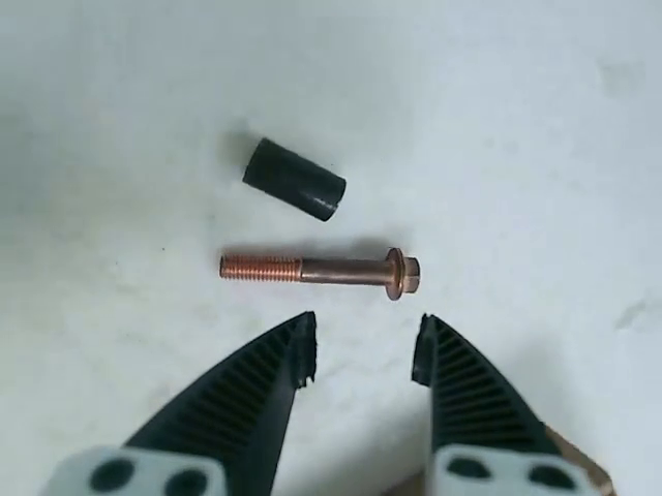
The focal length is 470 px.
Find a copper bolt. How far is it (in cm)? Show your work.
Location: (322, 269)
Opposite edges: (219, 274), (419, 274)
Span in the image = 419 - 219 = 200 px
Actual span ≈ 7.4 cm
Distance from the camera = focal length · actual span / span in the image = 470 · 7.4 / 200 = 17.4 cm
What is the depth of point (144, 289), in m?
0.170
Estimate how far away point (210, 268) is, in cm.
17.5
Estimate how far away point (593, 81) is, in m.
0.208
